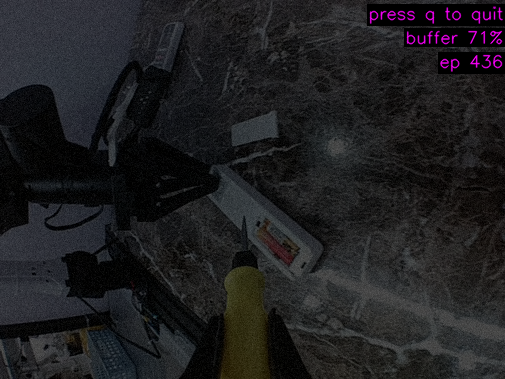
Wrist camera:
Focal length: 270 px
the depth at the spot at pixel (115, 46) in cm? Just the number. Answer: 59.4
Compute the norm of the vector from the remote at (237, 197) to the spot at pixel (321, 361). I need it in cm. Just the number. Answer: 17.7
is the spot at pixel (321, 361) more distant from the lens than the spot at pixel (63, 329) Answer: no
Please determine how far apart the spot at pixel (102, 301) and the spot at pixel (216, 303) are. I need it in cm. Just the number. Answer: 57.5
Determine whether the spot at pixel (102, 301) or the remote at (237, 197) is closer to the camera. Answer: remote at (237, 197)
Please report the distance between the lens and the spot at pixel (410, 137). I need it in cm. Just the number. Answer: 16.2
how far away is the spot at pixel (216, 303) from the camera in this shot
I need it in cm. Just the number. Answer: 31.7
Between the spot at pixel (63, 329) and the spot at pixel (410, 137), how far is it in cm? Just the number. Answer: 87.7
